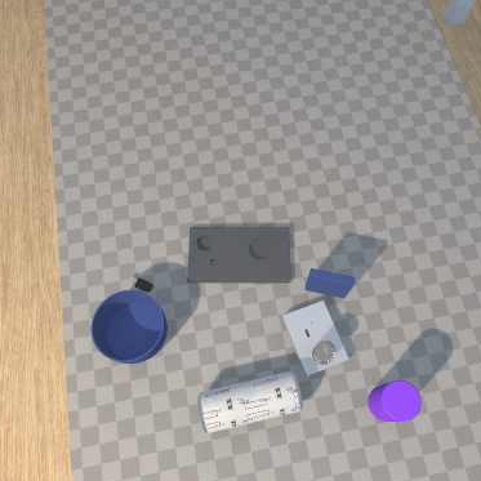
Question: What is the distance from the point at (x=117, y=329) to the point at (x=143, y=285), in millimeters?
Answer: 73

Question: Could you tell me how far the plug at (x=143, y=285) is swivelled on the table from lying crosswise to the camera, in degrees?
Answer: 24

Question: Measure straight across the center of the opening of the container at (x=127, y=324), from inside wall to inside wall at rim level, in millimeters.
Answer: 94

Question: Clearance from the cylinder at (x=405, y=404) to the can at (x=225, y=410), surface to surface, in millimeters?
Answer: 93

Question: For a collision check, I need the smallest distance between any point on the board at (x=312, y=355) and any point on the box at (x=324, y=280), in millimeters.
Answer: 13

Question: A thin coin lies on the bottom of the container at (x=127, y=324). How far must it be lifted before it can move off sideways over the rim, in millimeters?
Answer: 49

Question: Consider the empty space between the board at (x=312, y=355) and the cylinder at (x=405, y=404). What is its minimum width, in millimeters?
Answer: 51

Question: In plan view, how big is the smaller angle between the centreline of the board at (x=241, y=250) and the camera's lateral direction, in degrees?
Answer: 1

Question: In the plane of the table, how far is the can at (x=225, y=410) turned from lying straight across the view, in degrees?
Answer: 12

